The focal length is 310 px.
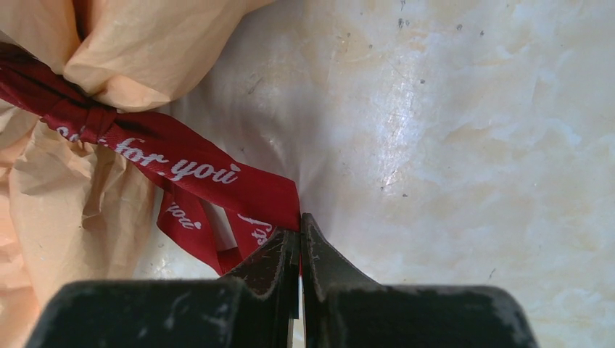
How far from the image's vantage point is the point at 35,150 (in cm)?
10.4

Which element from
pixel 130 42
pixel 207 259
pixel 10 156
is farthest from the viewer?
pixel 207 259

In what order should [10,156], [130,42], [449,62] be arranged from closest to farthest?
[130,42]
[10,156]
[449,62]

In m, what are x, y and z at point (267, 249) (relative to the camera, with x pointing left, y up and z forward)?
(0.012, -0.023, 0.097)

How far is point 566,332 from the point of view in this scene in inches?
7.49

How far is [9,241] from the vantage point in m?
0.14

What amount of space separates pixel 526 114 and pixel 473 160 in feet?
0.10

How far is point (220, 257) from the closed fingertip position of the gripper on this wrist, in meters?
0.05

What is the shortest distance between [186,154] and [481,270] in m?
0.17

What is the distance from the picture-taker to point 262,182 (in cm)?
11.7

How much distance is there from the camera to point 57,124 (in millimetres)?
94

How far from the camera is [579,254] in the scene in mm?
170

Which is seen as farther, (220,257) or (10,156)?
(220,257)

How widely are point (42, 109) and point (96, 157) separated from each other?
22 millimetres

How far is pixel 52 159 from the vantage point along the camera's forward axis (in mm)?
107

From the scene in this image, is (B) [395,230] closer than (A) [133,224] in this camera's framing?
No

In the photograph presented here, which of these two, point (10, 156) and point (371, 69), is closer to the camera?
point (10, 156)

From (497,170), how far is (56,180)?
188 millimetres

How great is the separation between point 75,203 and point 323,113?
105 mm

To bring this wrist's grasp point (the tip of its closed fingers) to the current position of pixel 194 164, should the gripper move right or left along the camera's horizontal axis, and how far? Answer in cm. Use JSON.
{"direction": "left", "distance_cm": 3.5}

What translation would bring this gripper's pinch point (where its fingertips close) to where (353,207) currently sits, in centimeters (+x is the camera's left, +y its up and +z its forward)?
(-2.8, 0.4, 1.7)

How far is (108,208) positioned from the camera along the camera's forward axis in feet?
0.40

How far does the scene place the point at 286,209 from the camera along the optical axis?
12.0 cm

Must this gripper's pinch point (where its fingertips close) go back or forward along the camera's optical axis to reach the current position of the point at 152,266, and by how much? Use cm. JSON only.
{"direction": "forward", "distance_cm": 3.8}

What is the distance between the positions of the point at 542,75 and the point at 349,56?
0.09 meters

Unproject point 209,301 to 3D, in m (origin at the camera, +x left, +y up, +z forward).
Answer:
(0.010, -0.013, 0.032)

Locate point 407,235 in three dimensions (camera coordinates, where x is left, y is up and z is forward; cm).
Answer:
(-5.4, -3.3, 17.1)
